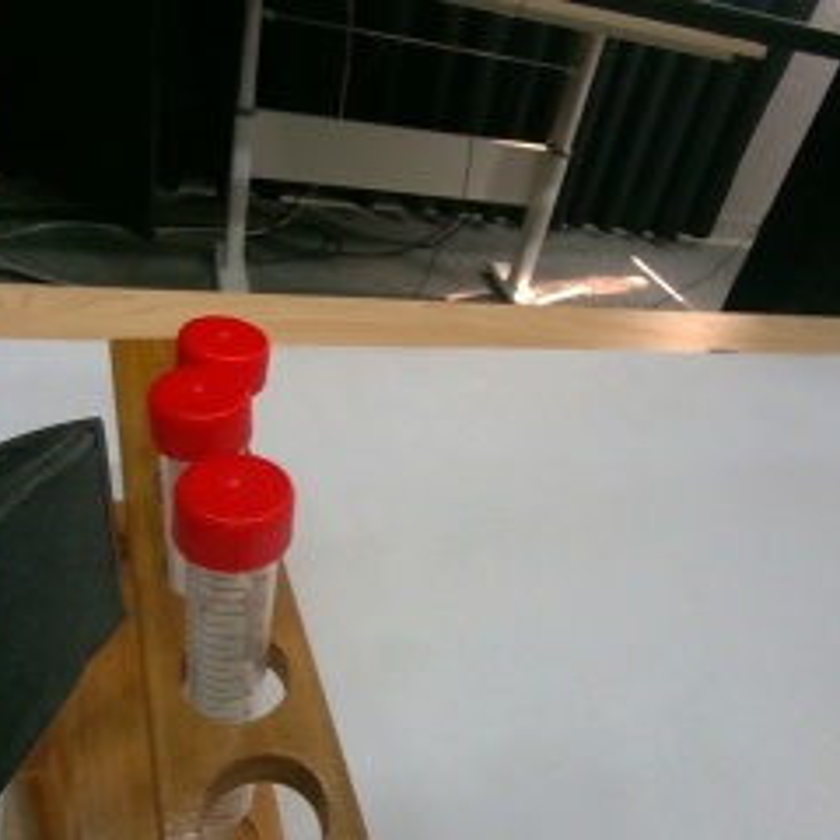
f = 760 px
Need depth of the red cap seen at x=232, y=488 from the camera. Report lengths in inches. I'd say 5.2 in.
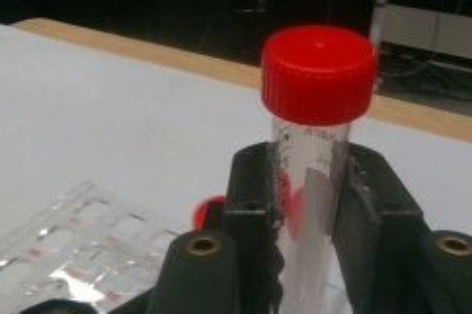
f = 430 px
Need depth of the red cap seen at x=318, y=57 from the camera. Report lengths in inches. I'd say 2.5 in.
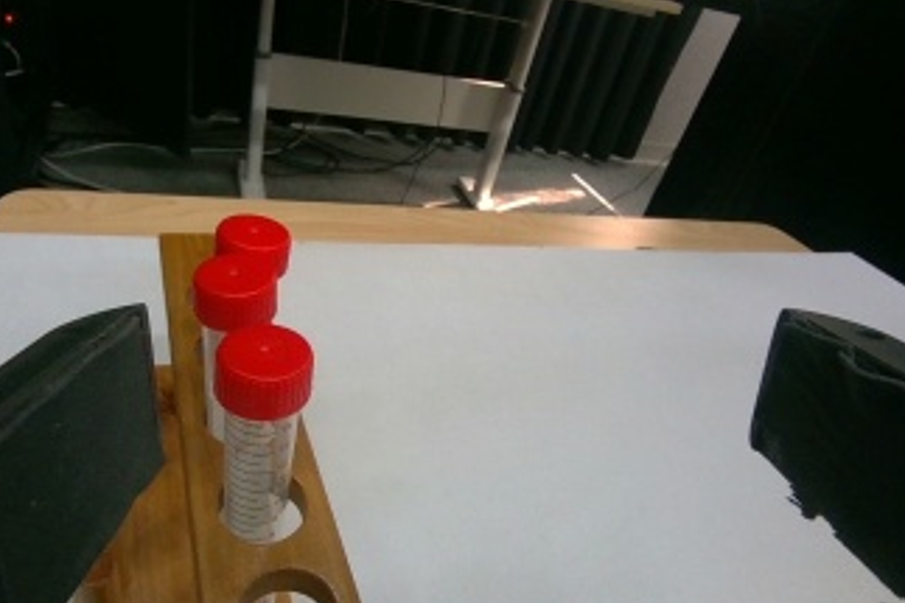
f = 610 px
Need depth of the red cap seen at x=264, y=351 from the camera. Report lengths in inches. I'd say 5.1 in.
